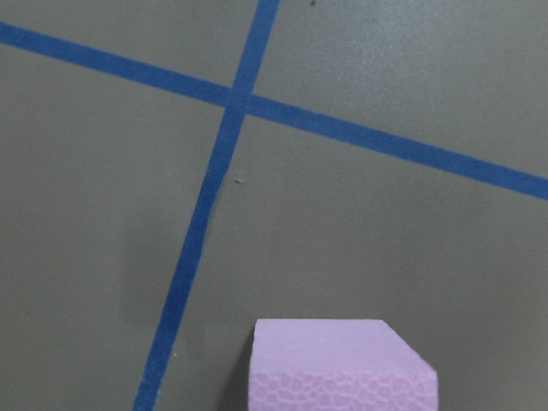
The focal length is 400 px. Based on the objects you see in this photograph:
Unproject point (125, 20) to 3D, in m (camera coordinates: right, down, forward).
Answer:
(-0.072, -0.089, 0.191)

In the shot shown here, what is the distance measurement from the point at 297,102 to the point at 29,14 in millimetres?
138

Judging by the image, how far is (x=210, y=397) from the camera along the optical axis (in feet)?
0.61

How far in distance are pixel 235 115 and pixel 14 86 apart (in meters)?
0.11

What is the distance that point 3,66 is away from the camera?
0.19 metres

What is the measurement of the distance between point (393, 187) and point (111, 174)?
5.31 inches

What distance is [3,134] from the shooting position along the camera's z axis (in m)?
0.19

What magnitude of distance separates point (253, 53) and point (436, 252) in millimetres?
129

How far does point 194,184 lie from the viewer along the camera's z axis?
18.9cm

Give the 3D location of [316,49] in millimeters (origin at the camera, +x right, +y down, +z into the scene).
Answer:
(20, -75, 190)

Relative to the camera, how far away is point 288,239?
188 mm

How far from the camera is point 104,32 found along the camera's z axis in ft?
0.63

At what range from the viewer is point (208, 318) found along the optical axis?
187mm

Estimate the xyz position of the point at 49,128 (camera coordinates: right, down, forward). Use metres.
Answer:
(-0.108, -0.036, 0.190)

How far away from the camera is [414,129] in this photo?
0.19m

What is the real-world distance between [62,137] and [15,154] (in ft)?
0.08

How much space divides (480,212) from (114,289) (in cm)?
17.8

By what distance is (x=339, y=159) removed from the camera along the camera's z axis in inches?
7.44
